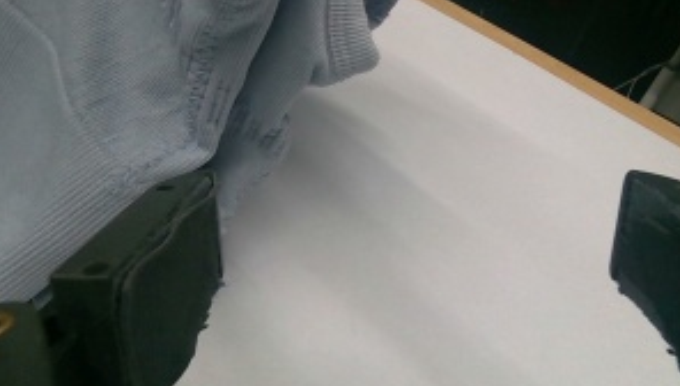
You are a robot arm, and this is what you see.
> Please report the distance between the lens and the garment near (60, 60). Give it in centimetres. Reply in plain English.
The distance between the lens and the garment near (60, 60) is 16.1 centimetres.
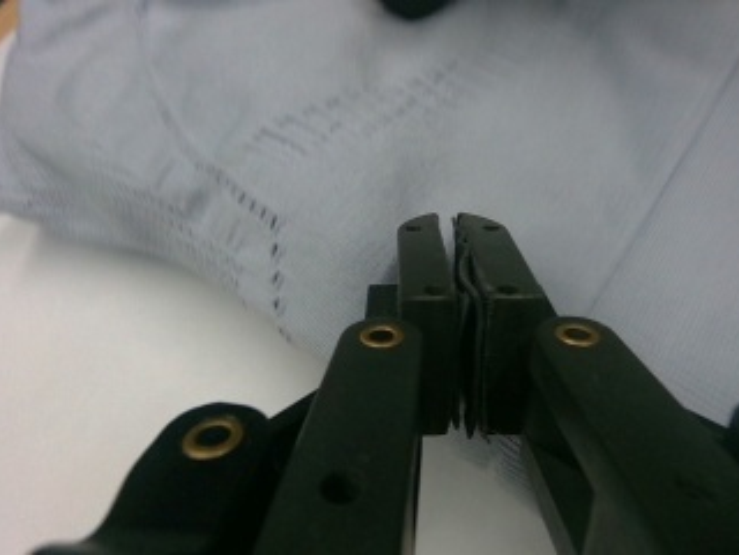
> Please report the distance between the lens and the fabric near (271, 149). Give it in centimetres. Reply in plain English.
The distance between the lens and the fabric near (271, 149) is 13.1 centimetres.
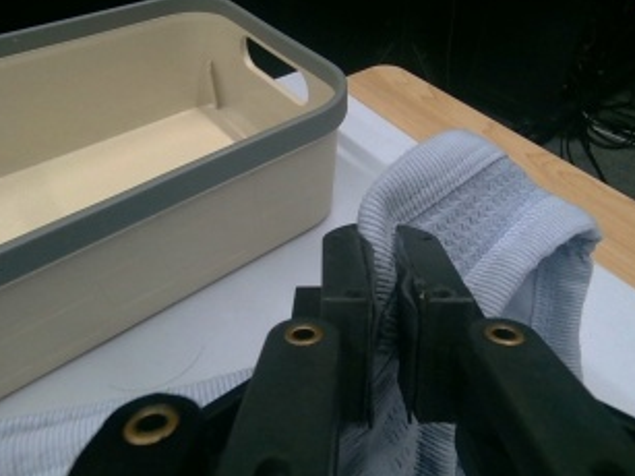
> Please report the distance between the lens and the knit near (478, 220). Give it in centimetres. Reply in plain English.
The distance between the lens and the knit near (478, 220) is 12.3 centimetres.
